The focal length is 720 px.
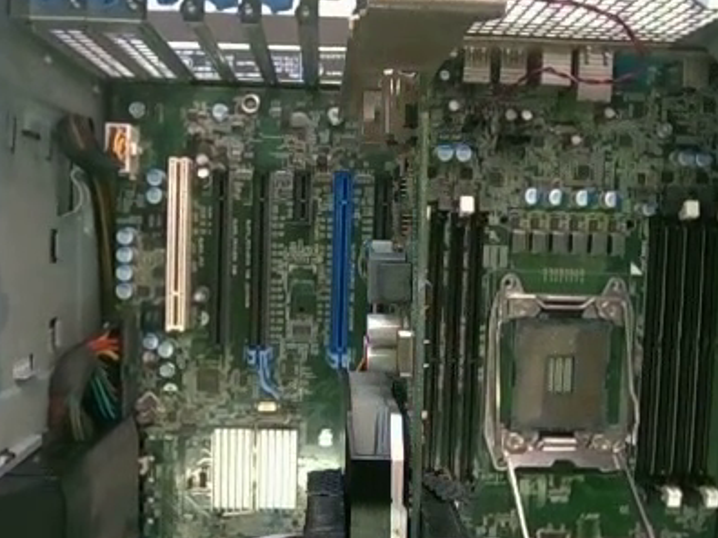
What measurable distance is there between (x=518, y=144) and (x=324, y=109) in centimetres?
10.0

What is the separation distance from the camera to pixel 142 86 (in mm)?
359

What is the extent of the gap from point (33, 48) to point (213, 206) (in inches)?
4.57

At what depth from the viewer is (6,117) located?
0.831 ft

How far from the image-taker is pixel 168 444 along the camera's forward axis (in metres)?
0.367

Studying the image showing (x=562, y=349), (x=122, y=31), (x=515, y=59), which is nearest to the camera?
(x=122, y=31)

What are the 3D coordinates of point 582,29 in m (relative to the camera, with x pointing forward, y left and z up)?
(0.316, -0.098, 0.105)

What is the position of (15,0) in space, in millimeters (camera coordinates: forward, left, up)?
(249, 122, 95)

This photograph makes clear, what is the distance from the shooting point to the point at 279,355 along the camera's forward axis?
368mm

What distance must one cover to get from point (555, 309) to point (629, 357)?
0.046 meters

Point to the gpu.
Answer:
(389,446)

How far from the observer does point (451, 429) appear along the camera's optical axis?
1.224ft

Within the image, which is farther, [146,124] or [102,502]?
[146,124]

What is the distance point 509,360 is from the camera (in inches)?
14.69

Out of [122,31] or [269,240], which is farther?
[269,240]

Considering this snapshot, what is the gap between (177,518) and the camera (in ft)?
1.209

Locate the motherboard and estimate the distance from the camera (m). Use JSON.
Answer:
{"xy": [293, 373], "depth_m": 0.369}

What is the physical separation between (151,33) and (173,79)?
0.081 m

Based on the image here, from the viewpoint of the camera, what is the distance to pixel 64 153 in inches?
12.15
